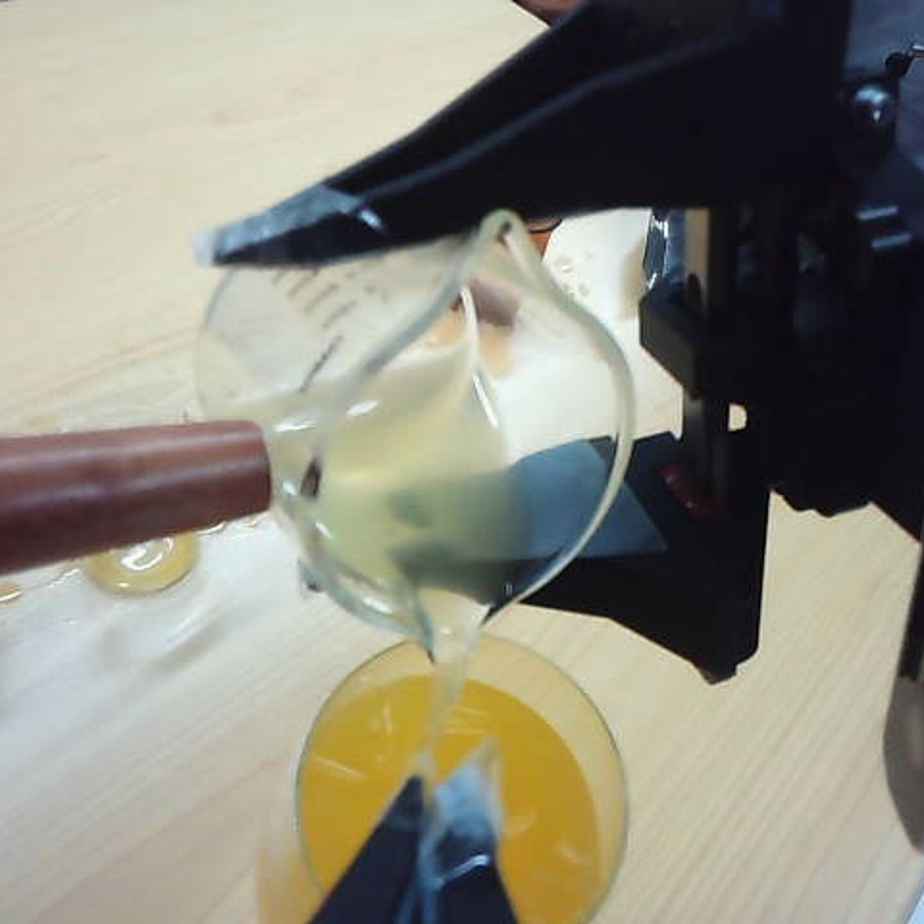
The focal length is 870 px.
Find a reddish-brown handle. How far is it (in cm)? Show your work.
Location: (79, 501)
Edges: (74, 434), (88, 552)
Apparent span = √((88 - 74)² + (552 - 434)²) = 119 px
True span ≈ 1.6 cm
Depth = focal length × true span / apparent span = 870 × 1.6 / 119 = 11.7 cm
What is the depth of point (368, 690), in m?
0.18
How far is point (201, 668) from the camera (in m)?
0.37
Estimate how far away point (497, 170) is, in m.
0.13
